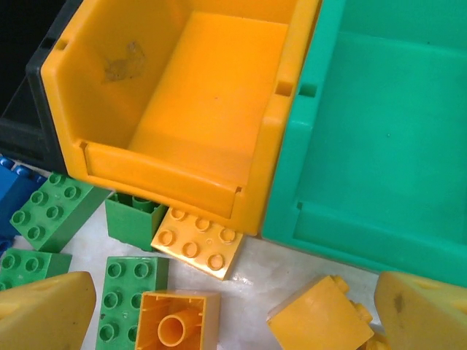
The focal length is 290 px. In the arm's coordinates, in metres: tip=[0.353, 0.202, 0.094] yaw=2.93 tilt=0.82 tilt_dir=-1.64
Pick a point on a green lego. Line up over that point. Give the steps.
Green lego: at (135, 218)
Going straight down, the gripper lands at: (255, 286)
Error right in the image ≈ -0.065 m
Error up in the image ≈ 0.036 m
Image right, in the arm's axes = (cos(yaw), sin(yaw)) = (cos(2.93), sin(2.93)) = (-0.978, 0.210)
Image up, in the arm's axes = (-sin(yaw), cos(yaw)) = (-0.210, -0.978)
Move = error right × image right + error up × image up = -0.065 × (-0.978, 0.210) + 0.036 × (-0.210, -0.978) = (0.056, -0.049) m
Goal = tip + move = (0.353, 0.202) + (0.056, -0.049) = (0.409, 0.153) m
Length of the move = √(0.056² + (-0.049)²) = 0.074 m
Lined up before moving (within 0.02 m)? 0.074 ≥ 0.02, so no
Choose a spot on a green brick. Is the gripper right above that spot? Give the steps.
Green brick: at (57, 209)
Going straight down, the gripper lands at: (255, 286)
Error right in the image ≈ -0.120 m
Error up in the image ≈ 0.044 m
Image right, in the arm's axes = (cos(yaw), sin(yaw)) = (cos(2.93), sin(2.93)) = (-0.978, 0.210)
Image up, in the arm's axes = (-sin(yaw), cos(yaw)) = (-0.210, -0.978)
Move = error right × image right + error up × image up = -0.120 × (-0.978, 0.210) + 0.044 × (-0.210, -0.978) = (0.108, -0.068) m
Goal = tip + move = (0.353, 0.202) + (0.108, -0.068) = (0.461, 0.134) m
Length of the move = √(0.108² + (-0.068)²) = 0.128 m
Lined up (within 0.02 m)? 0.128 ≥ 0.02, so no
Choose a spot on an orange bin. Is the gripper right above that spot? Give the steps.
Orange bin: at (171, 92)
Going straight down, the gripper lands at: (255, 286)
Error right in the image ≈ -0.059 m
Error up in the image ≈ 0.137 m
Image right, in the arm's axes = (cos(yaw), sin(yaw)) = (cos(2.93), sin(2.93)) = (-0.978, 0.210)
Image up, in the arm's axes = (-sin(yaw), cos(yaw)) = (-0.210, -0.978)
Move = error right × image right + error up × image up = -0.059 × (-0.978, 0.210) + 0.137 × (-0.210, -0.978) = (0.029, -0.146) m
Goal = tip + move = (0.353, 0.202) + (0.029, -0.146) = (0.382, 0.056) m
Length of the move = √(0.029² + (-0.146)²) = 0.149 m
Lined up (within 0.02 m)? 0.149 ≥ 0.02, so no
